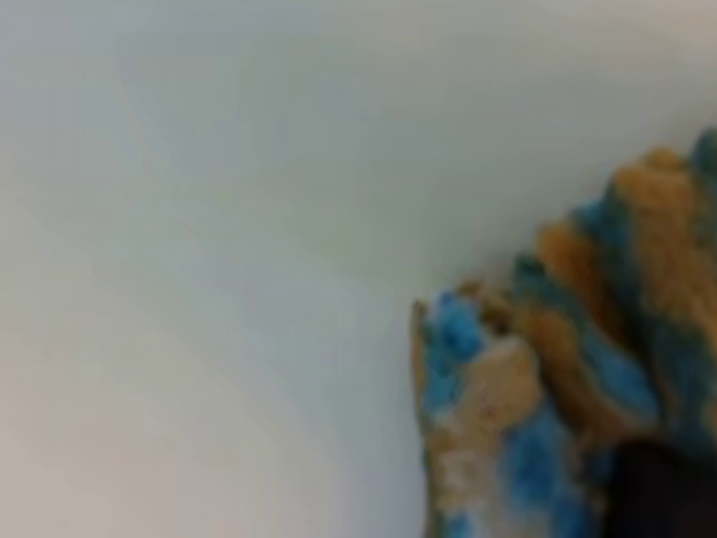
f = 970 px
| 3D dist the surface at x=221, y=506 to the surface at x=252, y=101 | 7.2 cm |
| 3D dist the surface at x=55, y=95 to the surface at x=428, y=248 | 7.3 cm |
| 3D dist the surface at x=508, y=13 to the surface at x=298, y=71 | 3.8 cm |
